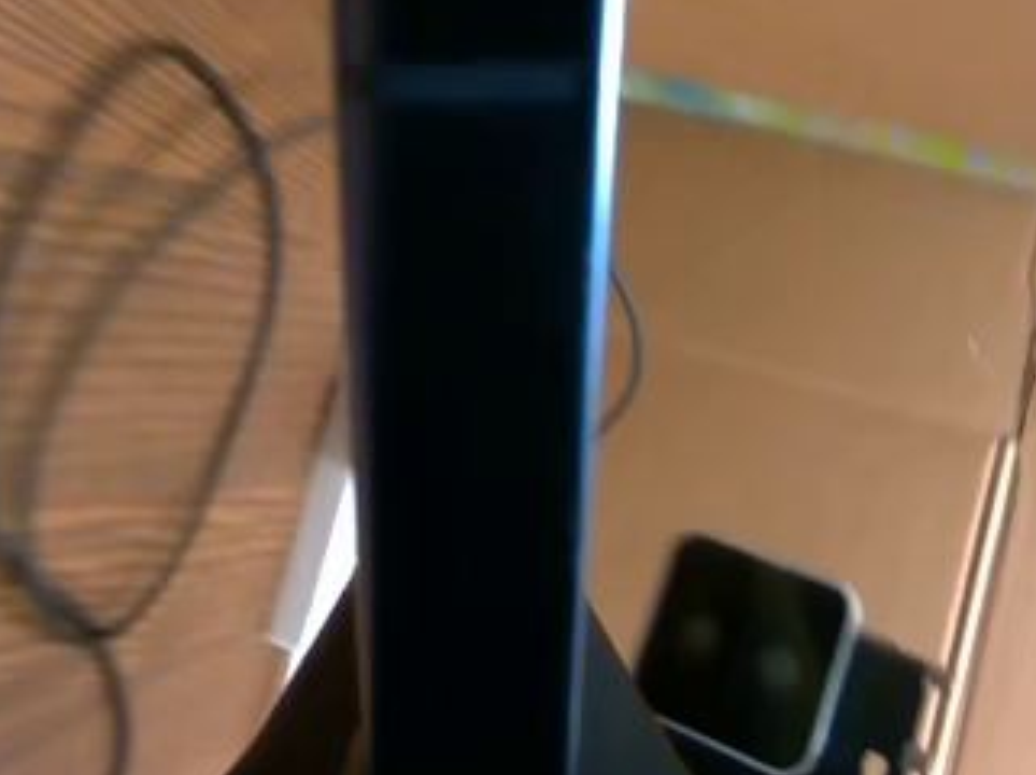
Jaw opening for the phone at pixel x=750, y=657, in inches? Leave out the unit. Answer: 1.6
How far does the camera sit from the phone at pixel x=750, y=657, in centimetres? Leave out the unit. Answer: 22.5
